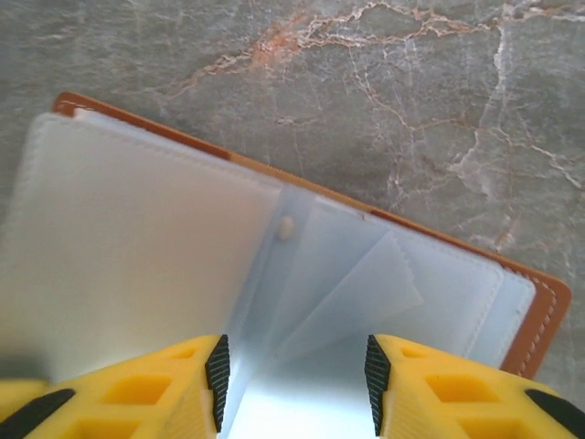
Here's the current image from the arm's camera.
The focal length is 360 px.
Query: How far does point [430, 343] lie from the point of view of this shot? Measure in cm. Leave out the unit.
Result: 9.8
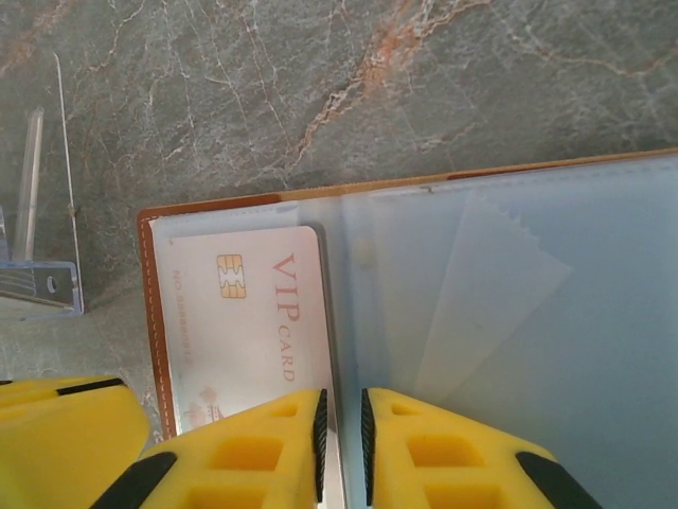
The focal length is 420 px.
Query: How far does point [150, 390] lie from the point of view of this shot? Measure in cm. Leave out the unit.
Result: 15.1
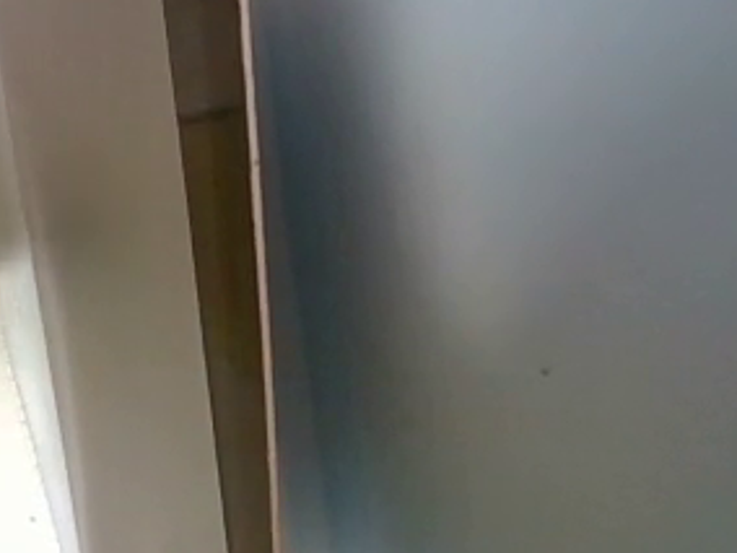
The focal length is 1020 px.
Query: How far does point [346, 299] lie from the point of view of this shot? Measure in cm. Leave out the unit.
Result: 10.5
